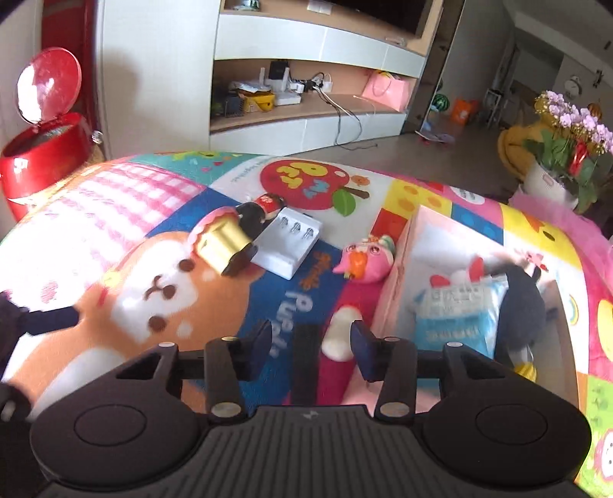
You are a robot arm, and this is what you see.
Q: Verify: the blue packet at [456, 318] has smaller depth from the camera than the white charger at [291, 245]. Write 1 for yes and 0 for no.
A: 1
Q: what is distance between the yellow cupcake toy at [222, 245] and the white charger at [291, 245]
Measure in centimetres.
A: approximately 7.1 centimetres
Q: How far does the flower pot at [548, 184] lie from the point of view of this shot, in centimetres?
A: approximately 76.2 centimetres
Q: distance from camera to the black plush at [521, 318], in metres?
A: approximately 0.202 metres
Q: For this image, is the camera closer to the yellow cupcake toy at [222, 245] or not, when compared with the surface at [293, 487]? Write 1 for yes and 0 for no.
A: 0
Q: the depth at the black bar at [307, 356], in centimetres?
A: approximately 21.0 centimetres
